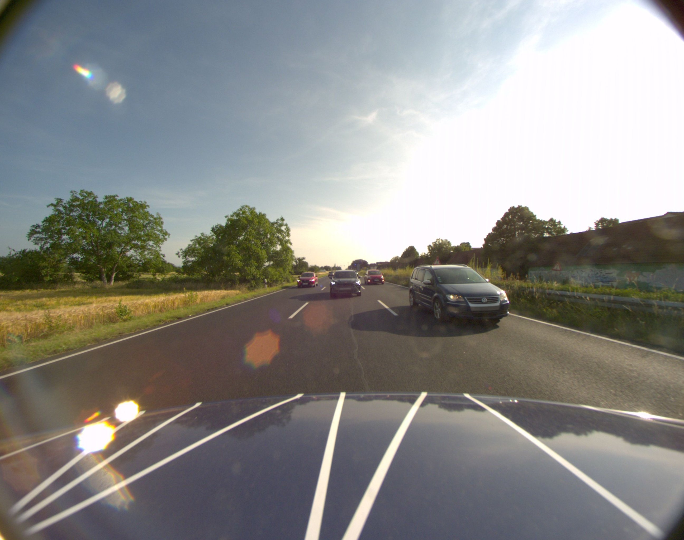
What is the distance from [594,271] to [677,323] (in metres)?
28.1

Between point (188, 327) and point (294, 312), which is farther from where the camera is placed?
point (294, 312)

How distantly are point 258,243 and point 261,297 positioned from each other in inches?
420

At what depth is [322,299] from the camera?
13771mm

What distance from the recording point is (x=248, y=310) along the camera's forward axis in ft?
35.4

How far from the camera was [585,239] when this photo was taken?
27956 millimetres

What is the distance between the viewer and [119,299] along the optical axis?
1681cm

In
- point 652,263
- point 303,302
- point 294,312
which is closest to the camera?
point 294,312

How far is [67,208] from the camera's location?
77.6 ft

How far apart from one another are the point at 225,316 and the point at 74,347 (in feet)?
14.1

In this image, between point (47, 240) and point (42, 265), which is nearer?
point (47, 240)

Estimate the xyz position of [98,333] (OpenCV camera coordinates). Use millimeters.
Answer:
(-7375, 1841, 7223)

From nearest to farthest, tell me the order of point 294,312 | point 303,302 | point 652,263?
point 294,312, point 303,302, point 652,263

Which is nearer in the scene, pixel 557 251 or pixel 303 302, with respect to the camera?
pixel 303 302

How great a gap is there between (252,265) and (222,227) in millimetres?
5232

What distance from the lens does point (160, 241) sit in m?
29.7

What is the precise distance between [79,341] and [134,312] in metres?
4.58

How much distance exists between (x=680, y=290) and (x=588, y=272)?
7186 millimetres

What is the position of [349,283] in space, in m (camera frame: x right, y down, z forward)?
(0.39, 0.72, 15.48)

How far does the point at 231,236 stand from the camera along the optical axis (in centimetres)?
2420

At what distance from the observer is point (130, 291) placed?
22041 millimetres

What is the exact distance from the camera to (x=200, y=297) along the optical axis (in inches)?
600

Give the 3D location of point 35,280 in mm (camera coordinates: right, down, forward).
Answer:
(-33869, 830, 26440)
